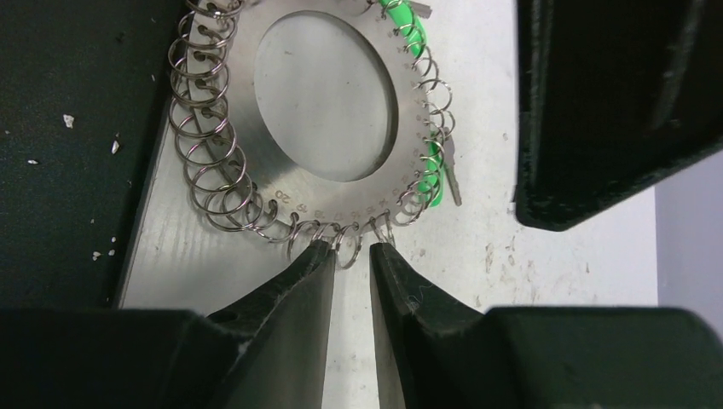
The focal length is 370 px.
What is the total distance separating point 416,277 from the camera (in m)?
0.103

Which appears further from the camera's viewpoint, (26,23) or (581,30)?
(26,23)

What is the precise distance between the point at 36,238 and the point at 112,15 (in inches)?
3.17

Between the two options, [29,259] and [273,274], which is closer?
[29,259]

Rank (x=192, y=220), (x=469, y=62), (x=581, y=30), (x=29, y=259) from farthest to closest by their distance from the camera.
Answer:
1. (x=469, y=62)
2. (x=192, y=220)
3. (x=29, y=259)
4. (x=581, y=30)

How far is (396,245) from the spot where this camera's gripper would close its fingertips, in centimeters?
6.8

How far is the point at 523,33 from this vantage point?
6.7 centimetres

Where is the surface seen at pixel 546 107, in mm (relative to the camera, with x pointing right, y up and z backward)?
(39, 20, -77)

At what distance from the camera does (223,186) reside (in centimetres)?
15.1

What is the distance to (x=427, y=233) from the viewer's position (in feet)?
0.757

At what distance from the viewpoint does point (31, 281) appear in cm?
11.2

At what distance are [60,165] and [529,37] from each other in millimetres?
139

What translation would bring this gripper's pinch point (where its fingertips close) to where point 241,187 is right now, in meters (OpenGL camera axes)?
(-0.046, 0.025, -0.005)

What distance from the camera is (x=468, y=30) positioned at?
0.915 feet

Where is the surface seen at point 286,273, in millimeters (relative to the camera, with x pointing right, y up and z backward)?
(-21, -20, -106)

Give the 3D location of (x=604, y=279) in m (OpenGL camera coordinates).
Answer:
(0.282, -0.087, -0.420)

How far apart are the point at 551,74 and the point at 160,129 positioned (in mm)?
131

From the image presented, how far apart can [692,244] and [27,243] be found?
0.778 m

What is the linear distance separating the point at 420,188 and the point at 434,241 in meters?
0.039

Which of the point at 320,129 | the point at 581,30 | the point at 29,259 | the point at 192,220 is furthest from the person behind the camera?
the point at 320,129

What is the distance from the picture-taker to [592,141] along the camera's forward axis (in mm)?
76

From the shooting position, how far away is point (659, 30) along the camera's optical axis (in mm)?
61

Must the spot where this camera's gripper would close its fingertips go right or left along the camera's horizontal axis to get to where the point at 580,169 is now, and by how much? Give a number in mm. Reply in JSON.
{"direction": "right", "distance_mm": 52}

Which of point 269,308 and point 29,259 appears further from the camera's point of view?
point 29,259

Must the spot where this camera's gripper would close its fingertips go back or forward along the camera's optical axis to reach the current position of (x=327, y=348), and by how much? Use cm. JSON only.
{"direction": "forward", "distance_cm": 2.8}

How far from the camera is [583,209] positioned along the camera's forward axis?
0.279ft

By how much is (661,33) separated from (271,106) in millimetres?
141
